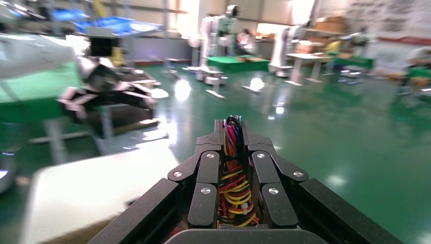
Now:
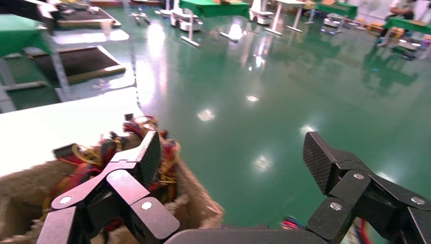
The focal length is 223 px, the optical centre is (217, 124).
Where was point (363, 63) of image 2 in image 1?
[387, 112]
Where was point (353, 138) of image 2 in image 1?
[387, 190]
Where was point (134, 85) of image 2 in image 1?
[166, 136]
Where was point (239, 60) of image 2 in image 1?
[261, 110]
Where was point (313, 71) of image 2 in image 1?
[336, 120]
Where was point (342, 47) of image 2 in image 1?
[363, 96]
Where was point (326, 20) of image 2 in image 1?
[343, 72]
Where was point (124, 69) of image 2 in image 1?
[158, 122]
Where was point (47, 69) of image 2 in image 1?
[94, 122]
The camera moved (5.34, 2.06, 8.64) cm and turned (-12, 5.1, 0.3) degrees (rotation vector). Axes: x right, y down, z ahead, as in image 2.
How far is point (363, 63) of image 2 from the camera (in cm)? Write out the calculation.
Match in image 1: (387, 112)
Lens distortion: small
Corrected for the turn = (387, 112) rotated by (12, -5.1, -0.3) degrees = (362, 65)
Parallax in y = 65 - 63 = 2 px, too small to triangulate
Estimated depth: about 385.4 cm
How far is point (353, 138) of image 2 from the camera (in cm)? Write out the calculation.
Match in image 1: (387, 190)
Lens distortion: small
Corrected for the turn = (387, 190) rotated by (12, -5.1, -0.3) degrees = (352, 138)
Parallax in x = 352 - 353 = -1 px, too small to triangulate
Estimated depth: about 212.7 cm
